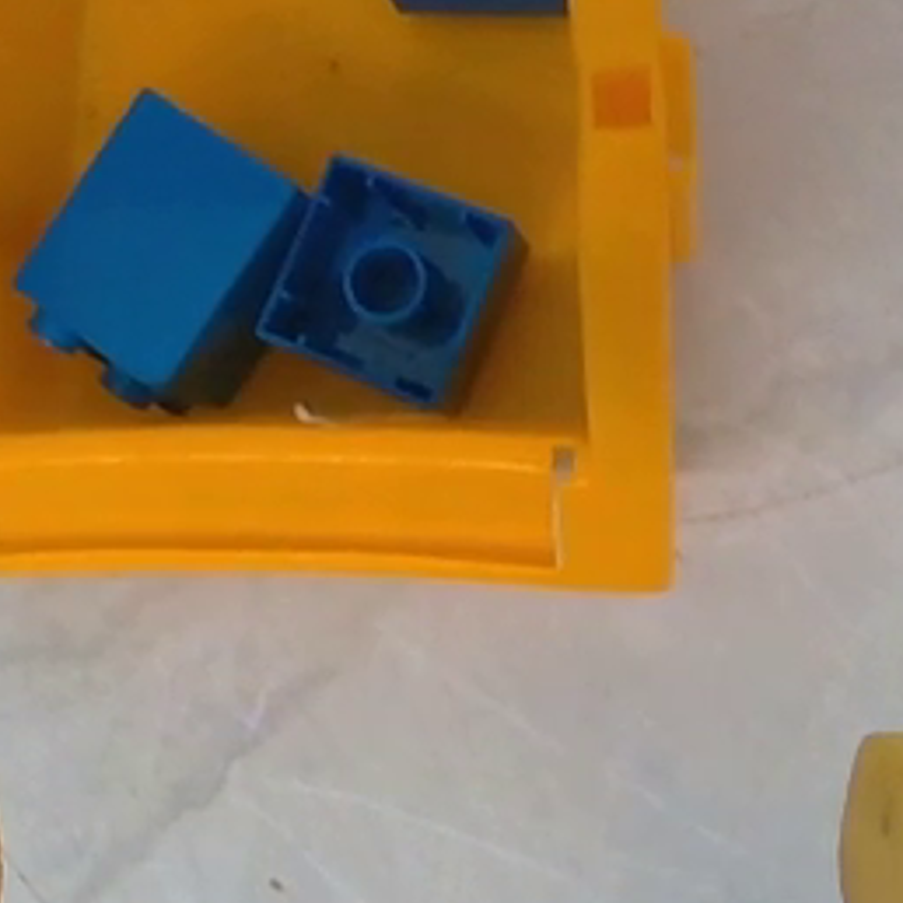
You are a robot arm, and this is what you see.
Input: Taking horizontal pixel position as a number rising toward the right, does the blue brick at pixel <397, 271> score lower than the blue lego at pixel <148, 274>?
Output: no
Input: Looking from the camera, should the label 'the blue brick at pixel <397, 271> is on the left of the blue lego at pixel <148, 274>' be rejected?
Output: yes
